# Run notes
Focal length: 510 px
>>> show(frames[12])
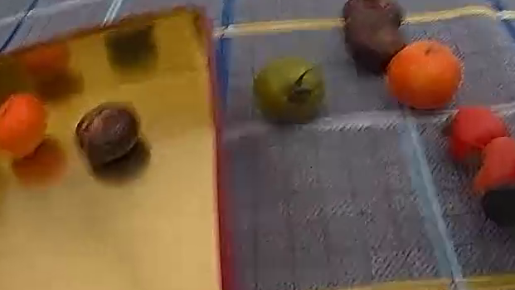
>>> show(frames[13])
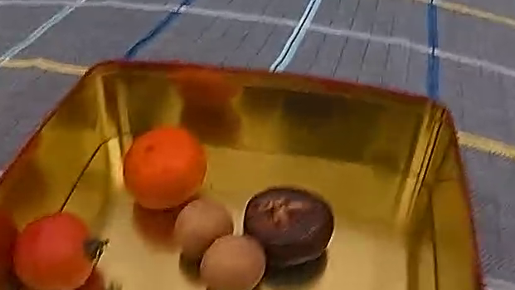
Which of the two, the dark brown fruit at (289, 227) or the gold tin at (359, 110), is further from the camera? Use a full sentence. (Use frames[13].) Of the pair the dark brown fruit at (289, 227) and the gold tin at (359, 110), the one farther out is the gold tin.
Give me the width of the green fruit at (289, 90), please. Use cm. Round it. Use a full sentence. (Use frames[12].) A gripper closing on the green fruit at (289, 90) needs an opening of about 4 centimetres.
